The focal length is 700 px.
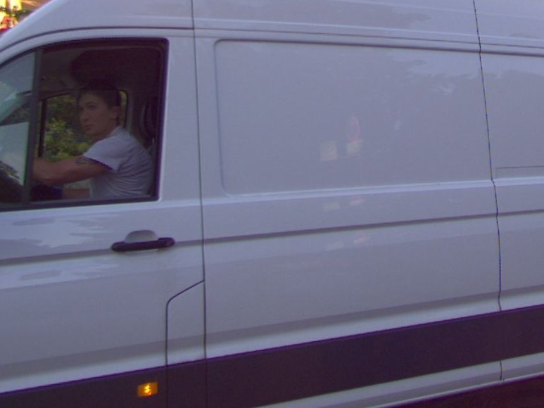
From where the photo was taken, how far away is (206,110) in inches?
131

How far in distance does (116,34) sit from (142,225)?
823 mm

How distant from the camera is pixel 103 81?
3452mm

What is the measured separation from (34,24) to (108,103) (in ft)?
1.58

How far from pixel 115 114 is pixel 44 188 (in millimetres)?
457

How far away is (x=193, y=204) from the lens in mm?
3244

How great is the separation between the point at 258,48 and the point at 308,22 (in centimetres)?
29

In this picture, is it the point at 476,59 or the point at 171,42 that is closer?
the point at 171,42

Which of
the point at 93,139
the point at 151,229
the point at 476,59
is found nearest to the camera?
the point at 151,229

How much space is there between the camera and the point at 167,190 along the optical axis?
3254 millimetres

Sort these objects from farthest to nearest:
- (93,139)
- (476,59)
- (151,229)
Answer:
1. (476,59)
2. (93,139)
3. (151,229)

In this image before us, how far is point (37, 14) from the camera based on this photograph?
311 cm

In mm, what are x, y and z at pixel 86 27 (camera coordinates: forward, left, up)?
(3192, 786, 744)

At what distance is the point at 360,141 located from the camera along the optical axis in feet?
11.6

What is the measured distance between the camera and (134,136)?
11.7ft

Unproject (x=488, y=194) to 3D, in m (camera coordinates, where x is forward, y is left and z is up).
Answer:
(3.67, -1.17, 0.04)

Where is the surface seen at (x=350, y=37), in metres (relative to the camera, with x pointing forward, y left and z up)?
(3.55, -0.40, 0.82)

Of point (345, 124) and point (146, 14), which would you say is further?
point (345, 124)

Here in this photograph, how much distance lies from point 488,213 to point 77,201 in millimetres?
2031

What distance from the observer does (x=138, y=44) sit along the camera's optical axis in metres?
3.34

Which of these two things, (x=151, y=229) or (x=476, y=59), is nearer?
(x=151, y=229)

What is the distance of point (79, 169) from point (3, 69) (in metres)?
0.52

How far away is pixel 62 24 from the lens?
3185 millimetres
